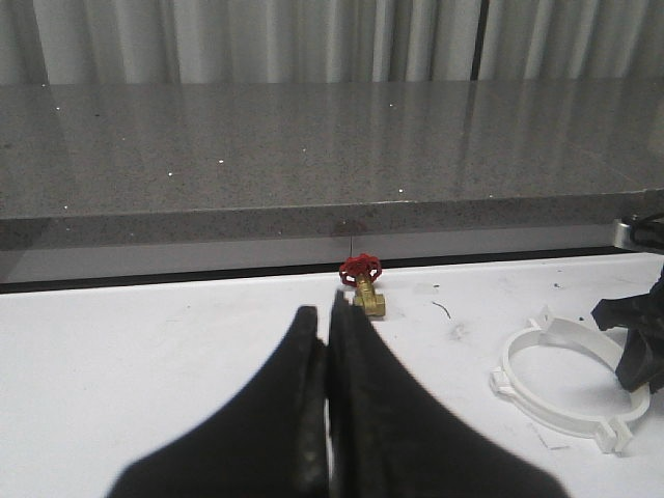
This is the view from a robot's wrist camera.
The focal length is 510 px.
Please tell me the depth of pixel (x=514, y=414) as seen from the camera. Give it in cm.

44.7 centimetres

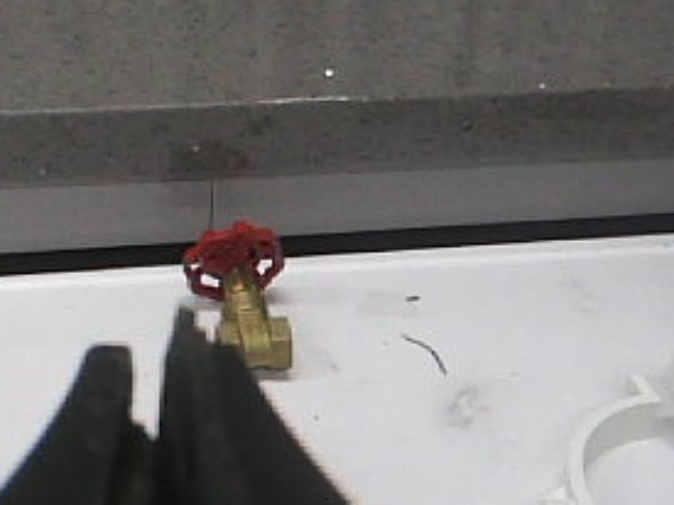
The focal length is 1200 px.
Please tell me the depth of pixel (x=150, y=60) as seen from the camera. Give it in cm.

63.2 centimetres

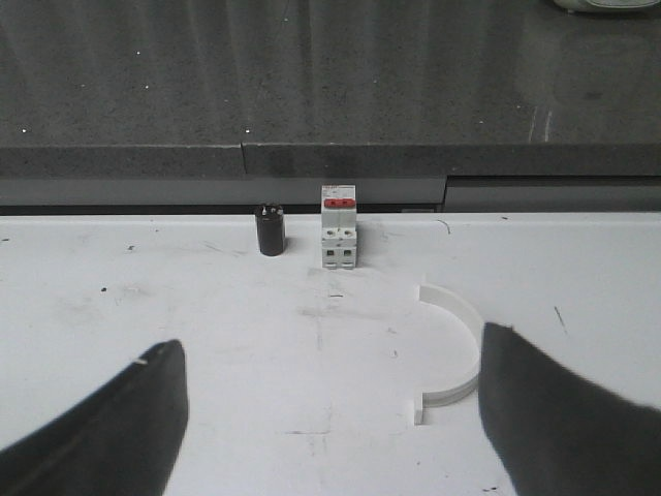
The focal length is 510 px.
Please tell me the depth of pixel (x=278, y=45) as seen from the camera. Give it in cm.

76.9 centimetres

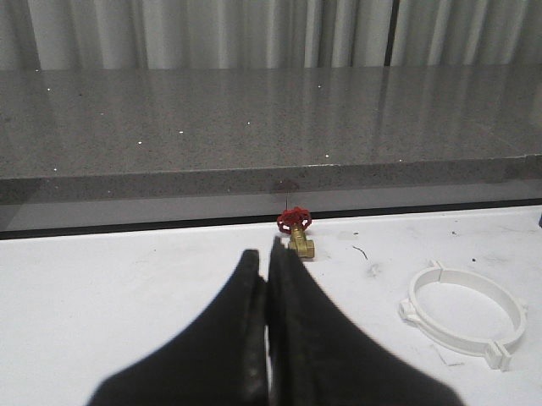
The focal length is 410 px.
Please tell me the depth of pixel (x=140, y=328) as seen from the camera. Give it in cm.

45.6 centimetres

